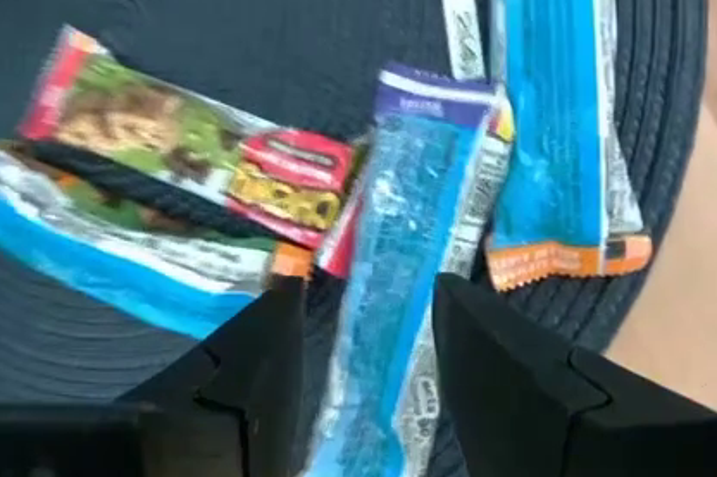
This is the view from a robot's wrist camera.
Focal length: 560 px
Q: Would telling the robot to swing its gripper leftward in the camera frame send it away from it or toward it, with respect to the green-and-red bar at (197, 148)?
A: toward it
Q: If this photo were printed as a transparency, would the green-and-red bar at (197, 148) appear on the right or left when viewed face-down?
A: right
